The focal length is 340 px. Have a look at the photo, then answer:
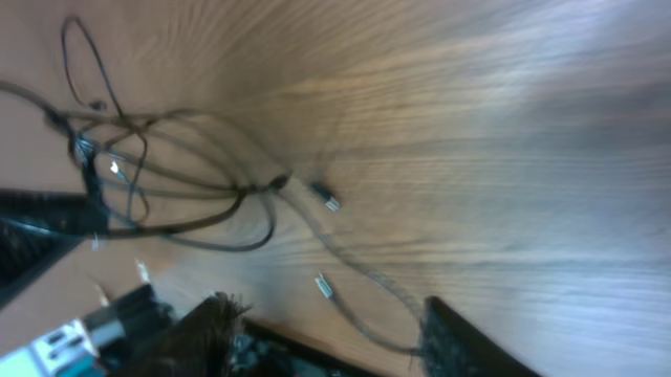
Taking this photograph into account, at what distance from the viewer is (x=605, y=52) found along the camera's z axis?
194mm

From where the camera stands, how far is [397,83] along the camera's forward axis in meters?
0.279

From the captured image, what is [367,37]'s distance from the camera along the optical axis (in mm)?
282

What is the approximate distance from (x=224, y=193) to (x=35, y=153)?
553mm

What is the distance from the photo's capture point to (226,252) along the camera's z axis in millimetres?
570

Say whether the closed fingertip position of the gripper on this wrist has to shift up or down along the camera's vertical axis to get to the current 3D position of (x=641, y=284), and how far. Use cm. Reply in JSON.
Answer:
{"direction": "down", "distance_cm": 2.9}

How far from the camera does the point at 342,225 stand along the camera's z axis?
37.6 centimetres

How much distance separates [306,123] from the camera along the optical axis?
1.171 ft

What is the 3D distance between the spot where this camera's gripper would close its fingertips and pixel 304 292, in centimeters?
39.1

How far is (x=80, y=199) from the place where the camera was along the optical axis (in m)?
0.210

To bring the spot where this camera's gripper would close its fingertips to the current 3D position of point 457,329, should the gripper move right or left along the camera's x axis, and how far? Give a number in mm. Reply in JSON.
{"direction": "right", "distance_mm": 27}

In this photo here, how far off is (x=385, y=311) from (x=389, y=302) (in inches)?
0.65

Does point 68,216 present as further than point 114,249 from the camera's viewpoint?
No

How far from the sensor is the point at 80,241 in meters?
0.212

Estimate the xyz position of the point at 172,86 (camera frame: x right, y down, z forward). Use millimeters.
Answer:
(-235, -148, 497)

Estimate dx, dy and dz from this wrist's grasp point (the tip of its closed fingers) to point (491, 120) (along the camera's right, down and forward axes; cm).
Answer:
(11.5, -8.3, 15.0)

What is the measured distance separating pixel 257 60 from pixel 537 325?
366 mm

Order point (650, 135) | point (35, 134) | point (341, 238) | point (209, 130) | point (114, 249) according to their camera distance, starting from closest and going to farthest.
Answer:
point (650, 135), point (341, 238), point (209, 130), point (35, 134), point (114, 249)

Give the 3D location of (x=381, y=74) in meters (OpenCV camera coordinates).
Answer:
(0.041, -0.094, 0.285)

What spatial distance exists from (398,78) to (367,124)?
2.02 inches

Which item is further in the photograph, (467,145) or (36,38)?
(36,38)

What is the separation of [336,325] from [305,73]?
0.318 metres

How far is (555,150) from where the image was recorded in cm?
22.6

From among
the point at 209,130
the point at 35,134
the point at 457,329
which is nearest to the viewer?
the point at 457,329

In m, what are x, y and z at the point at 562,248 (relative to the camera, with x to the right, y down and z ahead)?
(0.167, 0.045, 0.245)

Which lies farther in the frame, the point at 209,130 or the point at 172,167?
the point at 172,167

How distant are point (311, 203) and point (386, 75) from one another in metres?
0.172
